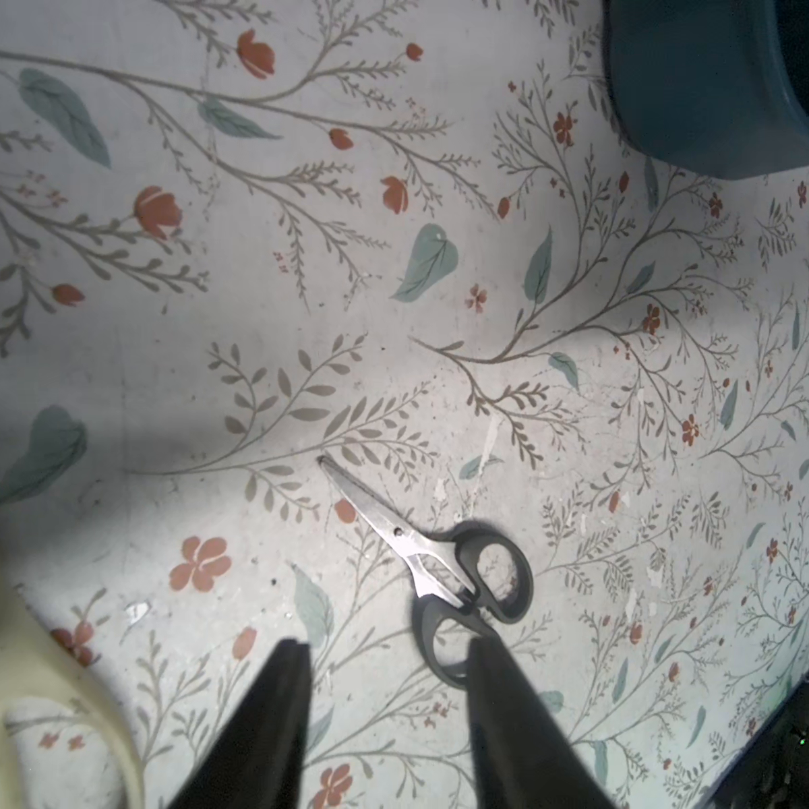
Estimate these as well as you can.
### How far do I need to slide sideways to line up with the dark teal storage box seen at column 754, row 88? Measure in cm. A rough figure will do.
right: 14 centimeters

### Is the dark teal storage box seen at column 754, row 88 beyond where the jaws end up after a 6 centimeters advance along their pointing direction? (Y/N)
Y

### Vertical misalignment, gripper frame, to the dark teal storage box seen at column 754, row 88: how much and which way? Measure in cm. A rough figure will do.
up: 11 centimeters

